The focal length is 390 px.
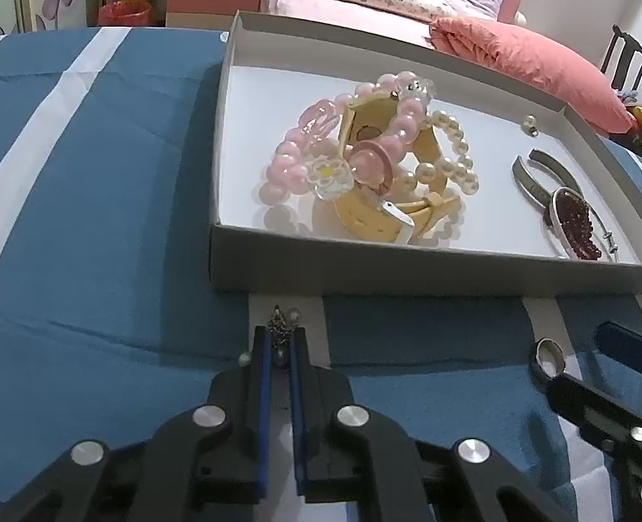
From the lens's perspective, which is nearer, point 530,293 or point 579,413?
point 579,413

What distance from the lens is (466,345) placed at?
15.1 centimetres

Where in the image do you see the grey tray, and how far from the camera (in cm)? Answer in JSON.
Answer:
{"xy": [408, 274], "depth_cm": 13.9}

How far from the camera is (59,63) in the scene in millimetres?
207

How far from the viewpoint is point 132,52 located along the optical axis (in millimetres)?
231

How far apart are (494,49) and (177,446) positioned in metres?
1.254

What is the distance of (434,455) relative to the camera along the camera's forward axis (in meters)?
0.075

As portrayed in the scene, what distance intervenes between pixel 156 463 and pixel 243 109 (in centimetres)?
19.5

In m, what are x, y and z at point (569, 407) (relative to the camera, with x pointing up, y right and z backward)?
(-0.059, 0.101, -0.126)

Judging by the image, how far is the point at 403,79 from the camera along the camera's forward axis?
0.171 m

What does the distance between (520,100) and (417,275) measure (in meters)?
0.274

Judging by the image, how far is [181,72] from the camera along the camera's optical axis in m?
0.225

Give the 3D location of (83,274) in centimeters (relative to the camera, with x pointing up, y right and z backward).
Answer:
(-0.6, -8.7, -12.6)

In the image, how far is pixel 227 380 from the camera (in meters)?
0.093

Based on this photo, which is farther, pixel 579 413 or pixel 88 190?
pixel 88 190

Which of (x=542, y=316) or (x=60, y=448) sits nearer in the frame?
(x=60, y=448)

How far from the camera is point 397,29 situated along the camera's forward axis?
52.10 inches

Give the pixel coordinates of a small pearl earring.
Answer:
(281,324)

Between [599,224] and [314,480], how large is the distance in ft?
0.900
